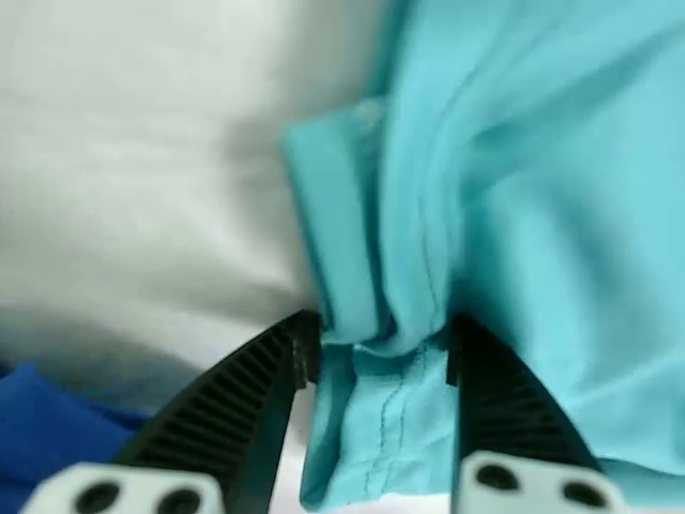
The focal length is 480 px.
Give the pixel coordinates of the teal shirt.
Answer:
[535,214]

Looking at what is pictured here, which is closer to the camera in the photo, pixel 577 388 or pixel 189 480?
pixel 189 480

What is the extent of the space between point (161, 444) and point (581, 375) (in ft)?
0.35

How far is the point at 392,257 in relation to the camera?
0.11 meters

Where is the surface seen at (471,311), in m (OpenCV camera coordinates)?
(0.034, 0.014, 0.126)

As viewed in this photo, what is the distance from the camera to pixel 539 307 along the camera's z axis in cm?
11.9

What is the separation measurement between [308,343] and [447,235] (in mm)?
42

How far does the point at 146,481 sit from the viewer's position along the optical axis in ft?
0.24

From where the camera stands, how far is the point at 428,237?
113 millimetres

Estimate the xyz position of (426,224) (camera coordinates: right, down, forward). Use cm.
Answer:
(1.9, -0.8, 11.1)

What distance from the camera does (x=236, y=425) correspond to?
0.09m

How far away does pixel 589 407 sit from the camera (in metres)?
0.13

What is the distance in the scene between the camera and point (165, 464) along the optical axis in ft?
0.26

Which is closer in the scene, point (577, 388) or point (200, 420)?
point (200, 420)

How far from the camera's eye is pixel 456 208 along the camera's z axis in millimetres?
112
